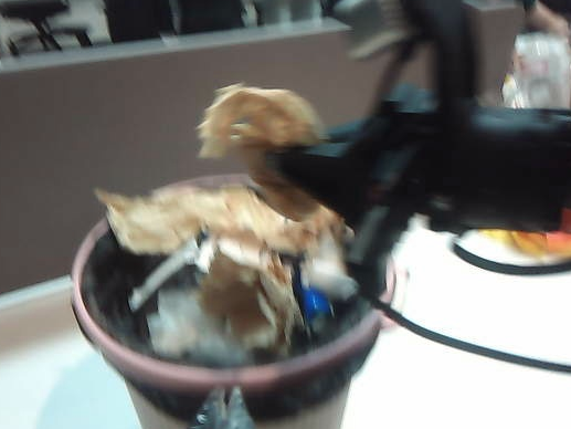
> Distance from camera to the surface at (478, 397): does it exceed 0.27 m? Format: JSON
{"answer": true}
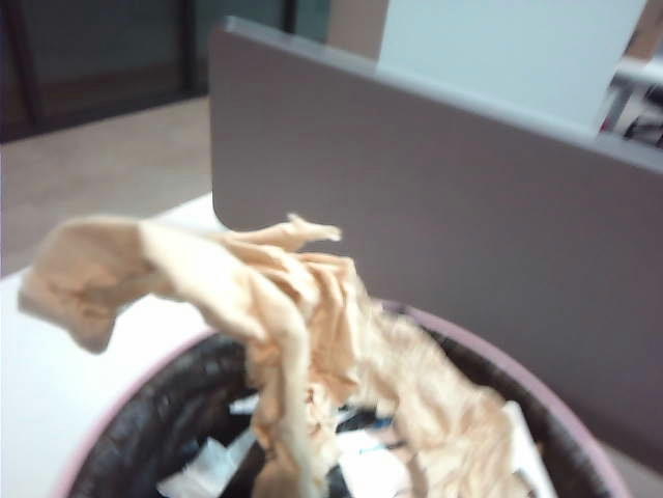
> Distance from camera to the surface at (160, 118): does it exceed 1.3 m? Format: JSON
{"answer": true}
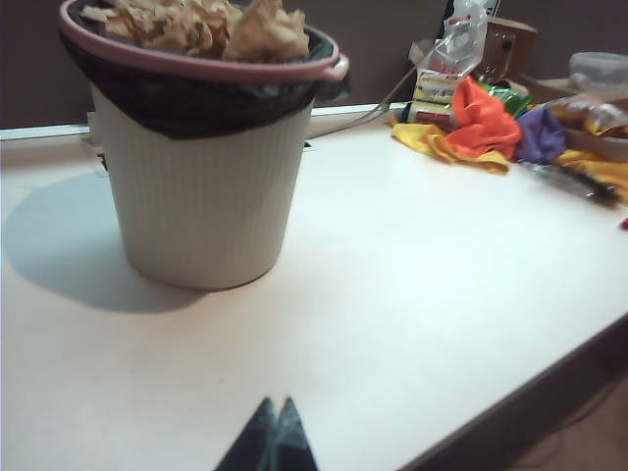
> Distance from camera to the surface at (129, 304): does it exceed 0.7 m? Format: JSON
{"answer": false}
